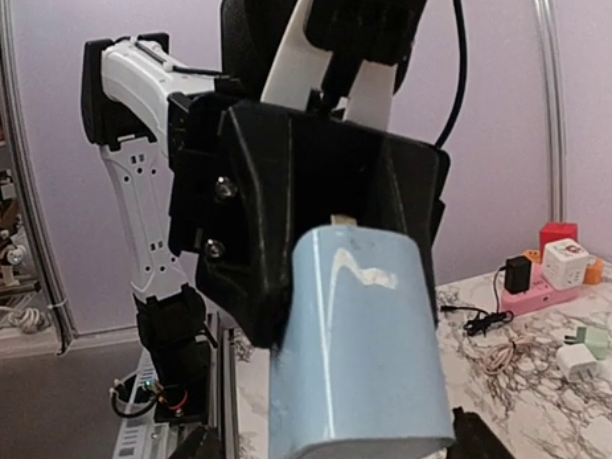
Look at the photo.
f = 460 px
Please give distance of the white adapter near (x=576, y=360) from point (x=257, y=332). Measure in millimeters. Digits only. 516
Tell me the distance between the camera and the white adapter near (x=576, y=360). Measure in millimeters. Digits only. 463
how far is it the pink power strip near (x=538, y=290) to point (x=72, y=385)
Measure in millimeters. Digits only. 739
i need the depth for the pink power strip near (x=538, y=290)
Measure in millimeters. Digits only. 639
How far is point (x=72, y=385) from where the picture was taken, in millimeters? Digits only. 622
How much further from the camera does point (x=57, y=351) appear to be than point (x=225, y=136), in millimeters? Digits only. 594
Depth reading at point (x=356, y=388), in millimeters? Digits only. 69
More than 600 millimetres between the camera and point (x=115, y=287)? yes
